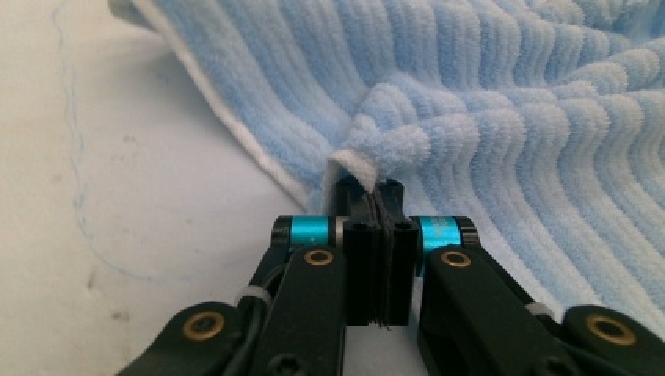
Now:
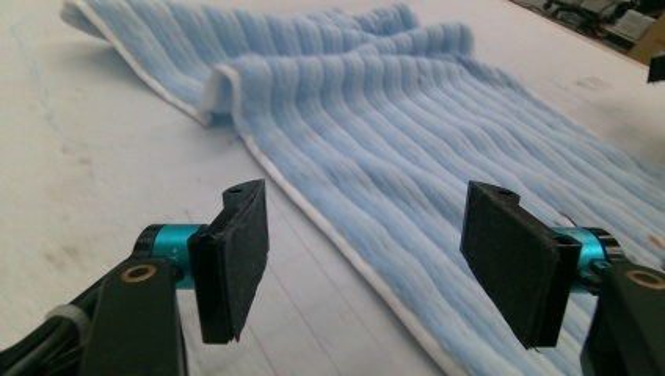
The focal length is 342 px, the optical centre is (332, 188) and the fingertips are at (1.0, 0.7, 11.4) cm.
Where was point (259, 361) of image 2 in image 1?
out of view
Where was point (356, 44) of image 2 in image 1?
[574, 55]
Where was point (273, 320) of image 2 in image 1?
out of view
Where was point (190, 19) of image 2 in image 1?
[307, 13]
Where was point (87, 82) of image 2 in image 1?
[142, 121]
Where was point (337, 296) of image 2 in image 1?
out of view
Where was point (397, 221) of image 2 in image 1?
out of view
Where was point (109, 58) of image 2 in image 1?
[179, 73]
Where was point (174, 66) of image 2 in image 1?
[275, 97]
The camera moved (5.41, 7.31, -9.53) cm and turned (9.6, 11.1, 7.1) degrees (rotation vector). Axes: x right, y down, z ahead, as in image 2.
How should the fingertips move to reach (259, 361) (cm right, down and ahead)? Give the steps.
In image 1: out of view, so can't triangulate
Estimated depth ≈ 12.5 cm
Right of the camera = (x − centre x) × depth / focal length = (259 − 332) × 12.5 / 342 = -2.7 cm
Down from the camera = (y − centre y) × depth / focal length = (361 − 188) × 12.5 / 342 = 6.3 cm
From the fingertips = (right, down, depth) − fingertips = (-2.7, 6.3, 12.5) − (1.0, 0.7, 11.4) = (-3.7, 5.6, 1.1) cm
Would closing now pinch that exact spot? no
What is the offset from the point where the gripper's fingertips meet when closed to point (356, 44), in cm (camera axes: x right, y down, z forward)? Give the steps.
In image 1: (574, 55)
Lens distortion: small
With the camera's turn undone = (574, 55) rotated by (-9.6, -11.1, -7.1) degrees = (465, 107)
Shift in x = 465 − 356 = 109 px
Pixels from centre = 465 − 332 = 133 px
Depth = (focal length × move right − pixels from centre × move ahead) / shift = (342 × 5.41 − 133 × (-9.53)) / 109 = (1850.22 − (-1267.49)) / 109 = 3117.71 / 109 = 28.6 cm
Right of the camera = (x − centre x) × depth / focal length = (356 − 332) × 28.6 / 342 = 2.0 cm
Down from the camera = (y − centre y) × depth / focal length = (44 − 188) × 28.6 / 342 = -12.0 cm
From the fingertips = (right, down, depth) − fingertips = (2.0, -12.0, 28.6) − (1.0, 0.7, 11.4) = (1.0, -12.7, 17.2) cm
Would closing now pinch that exact spot? no
